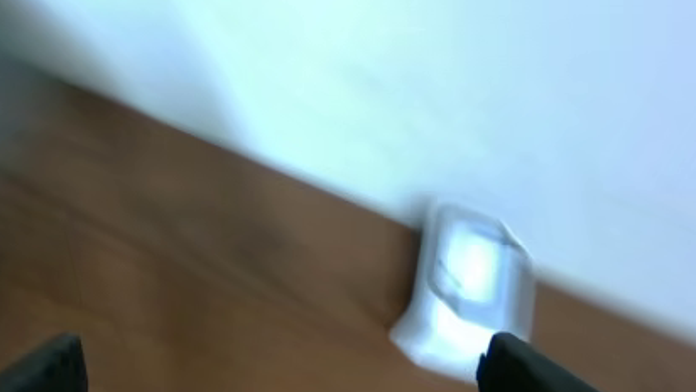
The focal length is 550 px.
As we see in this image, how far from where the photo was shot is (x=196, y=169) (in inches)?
20.45

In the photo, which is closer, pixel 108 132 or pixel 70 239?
pixel 70 239

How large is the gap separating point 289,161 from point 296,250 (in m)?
0.092

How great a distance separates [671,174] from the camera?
0.499 m

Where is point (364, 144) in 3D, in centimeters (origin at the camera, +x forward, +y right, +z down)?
(51.1, 1.3, -4.8)

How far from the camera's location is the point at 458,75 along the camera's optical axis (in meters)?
0.438

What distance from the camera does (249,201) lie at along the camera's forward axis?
526 millimetres

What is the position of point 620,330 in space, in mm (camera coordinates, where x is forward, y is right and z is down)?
(658, 300, 149)

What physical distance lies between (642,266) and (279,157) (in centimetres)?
39.9

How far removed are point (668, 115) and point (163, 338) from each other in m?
0.428

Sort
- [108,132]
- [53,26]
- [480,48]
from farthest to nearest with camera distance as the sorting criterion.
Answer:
[108,132]
[53,26]
[480,48]

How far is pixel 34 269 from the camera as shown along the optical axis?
403 mm

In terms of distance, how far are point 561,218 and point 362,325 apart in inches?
8.76

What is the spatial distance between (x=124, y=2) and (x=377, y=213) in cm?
32.3

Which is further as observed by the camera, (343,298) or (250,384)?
(343,298)

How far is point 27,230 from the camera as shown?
41.5 cm

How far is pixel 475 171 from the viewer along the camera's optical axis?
52.3 centimetres

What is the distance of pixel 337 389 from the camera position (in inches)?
18.36

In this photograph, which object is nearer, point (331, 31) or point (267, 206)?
point (331, 31)

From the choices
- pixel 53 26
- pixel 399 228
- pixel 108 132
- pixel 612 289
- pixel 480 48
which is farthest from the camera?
pixel 612 289

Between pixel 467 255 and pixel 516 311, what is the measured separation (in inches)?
2.51

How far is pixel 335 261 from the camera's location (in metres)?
0.535

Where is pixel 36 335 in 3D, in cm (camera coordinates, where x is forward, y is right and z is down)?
(38.1, -22.9, 10.3)
